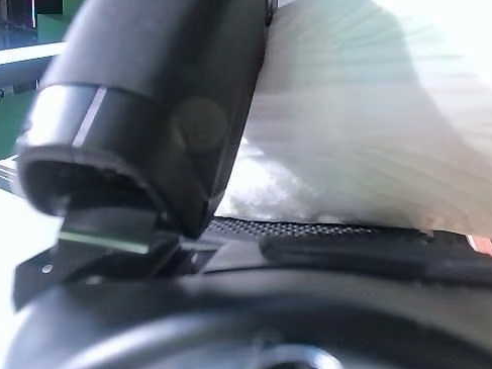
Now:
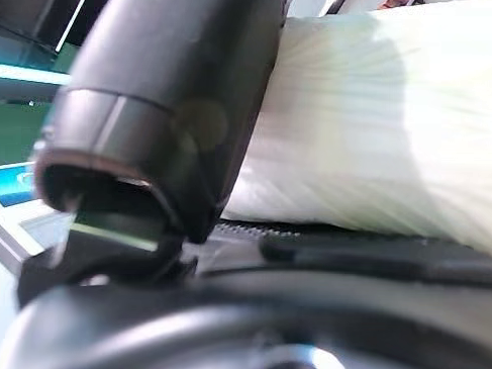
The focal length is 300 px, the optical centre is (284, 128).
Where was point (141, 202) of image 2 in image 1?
on the gripper
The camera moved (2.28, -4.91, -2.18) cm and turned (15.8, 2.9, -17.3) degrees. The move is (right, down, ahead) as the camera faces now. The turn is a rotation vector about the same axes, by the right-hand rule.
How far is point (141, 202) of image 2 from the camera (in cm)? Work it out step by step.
Same point in image 1: it moves with the camera, so can't triangulate
Estimated depth: about 5.7 cm
